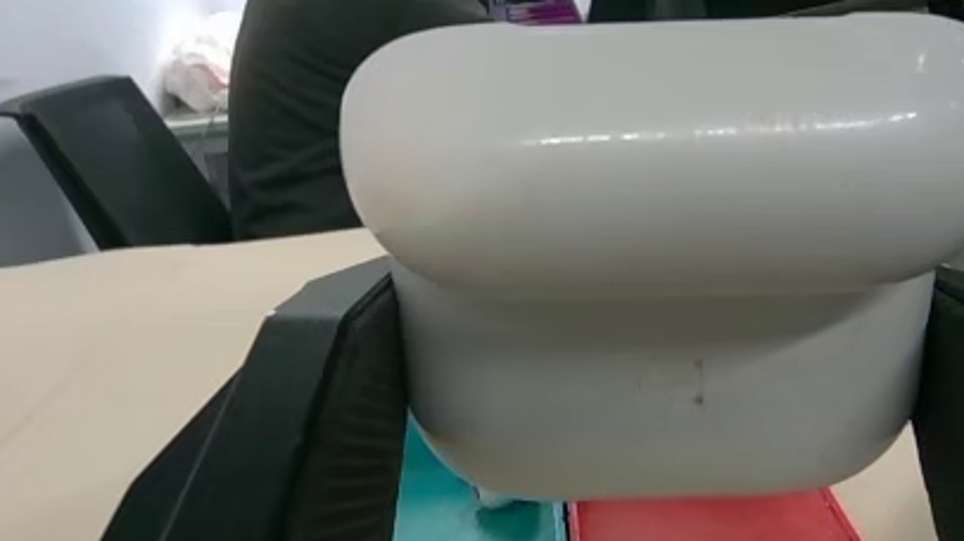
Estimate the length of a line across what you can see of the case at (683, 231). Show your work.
Actual span ~ 4.5 cm
Opposite edges: (676, 25), (692, 494)
Span in pixels = sqrt((692 - 676)**2 + (494 - 25)**2) = 469 px
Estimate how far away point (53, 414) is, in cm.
44.2
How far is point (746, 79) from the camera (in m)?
0.076
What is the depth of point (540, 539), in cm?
29.6
